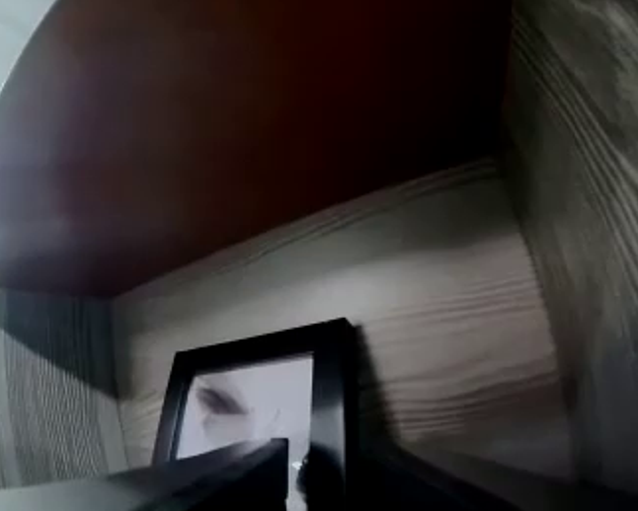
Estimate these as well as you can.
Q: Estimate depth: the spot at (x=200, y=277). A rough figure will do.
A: Maybe 19 centimetres.
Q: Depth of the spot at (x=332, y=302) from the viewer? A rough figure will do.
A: Roughly 14 centimetres.
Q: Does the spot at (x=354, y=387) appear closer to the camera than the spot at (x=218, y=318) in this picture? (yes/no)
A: yes
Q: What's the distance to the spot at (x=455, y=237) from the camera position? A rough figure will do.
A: Maybe 13 centimetres.
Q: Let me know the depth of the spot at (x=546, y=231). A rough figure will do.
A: Around 9 centimetres.
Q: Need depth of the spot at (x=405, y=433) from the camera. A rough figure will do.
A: I'd estimate 11 centimetres.
